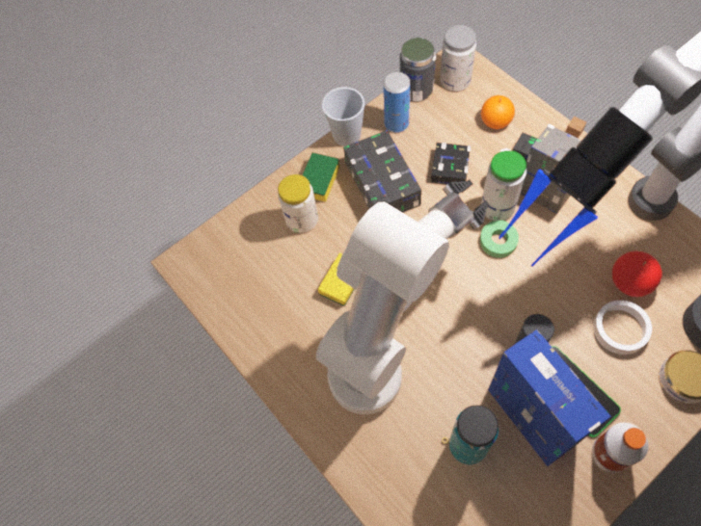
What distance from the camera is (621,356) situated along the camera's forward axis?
3.801 ft

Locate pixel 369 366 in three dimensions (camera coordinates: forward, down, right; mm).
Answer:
(993, 155, 29)

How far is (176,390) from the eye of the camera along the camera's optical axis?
212.7 centimetres

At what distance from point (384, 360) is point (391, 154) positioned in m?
0.48

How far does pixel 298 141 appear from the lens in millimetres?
2535

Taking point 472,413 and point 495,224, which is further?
point 495,224

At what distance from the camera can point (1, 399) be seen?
2.15 m

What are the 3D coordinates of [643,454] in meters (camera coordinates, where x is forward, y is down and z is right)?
(0.994, 0.287, 0.440)

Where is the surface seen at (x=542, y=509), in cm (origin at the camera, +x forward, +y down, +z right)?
(105.8, 39.3, 30.6)

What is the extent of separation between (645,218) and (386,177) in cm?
50.3

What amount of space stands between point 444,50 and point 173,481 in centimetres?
146.6

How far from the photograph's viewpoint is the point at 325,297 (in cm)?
124.4

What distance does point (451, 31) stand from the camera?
1.34 metres

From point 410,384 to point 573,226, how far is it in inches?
15.53

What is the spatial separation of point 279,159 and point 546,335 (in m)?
1.61

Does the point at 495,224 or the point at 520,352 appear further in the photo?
the point at 495,224

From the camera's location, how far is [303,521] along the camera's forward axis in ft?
6.32

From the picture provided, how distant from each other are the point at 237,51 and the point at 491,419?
7.271 feet

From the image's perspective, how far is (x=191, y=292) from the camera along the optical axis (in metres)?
1.27

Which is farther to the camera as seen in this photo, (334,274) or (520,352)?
(334,274)

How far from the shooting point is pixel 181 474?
6.593 ft
